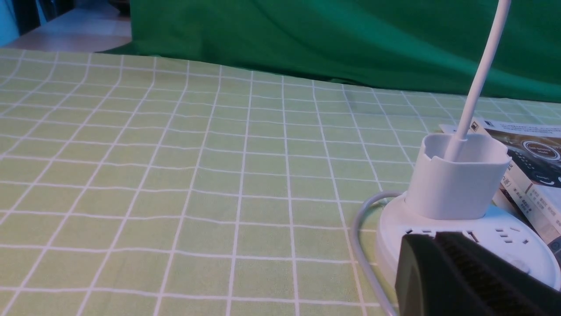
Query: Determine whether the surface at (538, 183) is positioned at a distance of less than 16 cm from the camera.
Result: no
